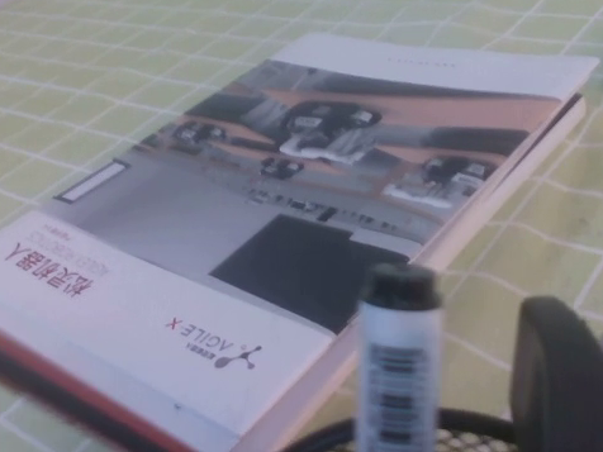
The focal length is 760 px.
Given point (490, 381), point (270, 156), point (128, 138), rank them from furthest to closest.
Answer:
point (128, 138) > point (270, 156) > point (490, 381)

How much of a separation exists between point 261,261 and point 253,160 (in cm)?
9.4

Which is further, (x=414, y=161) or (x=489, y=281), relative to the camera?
(x=414, y=161)

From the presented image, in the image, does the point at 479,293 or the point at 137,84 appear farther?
the point at 137,84

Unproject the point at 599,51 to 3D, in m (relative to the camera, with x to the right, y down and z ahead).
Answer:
(0.190, -0.111, 0.484)

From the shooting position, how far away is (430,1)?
2.007 ft

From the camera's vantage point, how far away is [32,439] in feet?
1.047

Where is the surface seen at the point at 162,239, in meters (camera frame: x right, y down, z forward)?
(-0.066, 0.007, 0.369)

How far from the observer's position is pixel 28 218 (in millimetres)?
411

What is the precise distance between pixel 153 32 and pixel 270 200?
0.380m

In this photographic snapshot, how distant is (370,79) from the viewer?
464mm

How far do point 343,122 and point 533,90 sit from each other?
103 mm

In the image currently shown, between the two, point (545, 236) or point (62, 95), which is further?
point (62, 95)

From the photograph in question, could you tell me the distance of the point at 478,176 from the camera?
34.9cm

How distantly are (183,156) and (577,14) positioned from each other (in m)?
0.300

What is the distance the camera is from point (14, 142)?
568 millimetres

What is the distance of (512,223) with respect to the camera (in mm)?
363

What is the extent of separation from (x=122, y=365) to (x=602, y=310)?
0.193 metres

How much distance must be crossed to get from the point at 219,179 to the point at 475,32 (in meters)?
0.246

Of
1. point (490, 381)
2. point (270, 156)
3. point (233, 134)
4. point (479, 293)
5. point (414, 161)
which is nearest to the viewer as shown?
point (490, 381)

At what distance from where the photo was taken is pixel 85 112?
1.920 ft

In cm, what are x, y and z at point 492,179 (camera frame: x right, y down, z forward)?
(8.9, -2.2, 35.4)

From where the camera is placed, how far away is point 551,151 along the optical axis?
1.327 ft
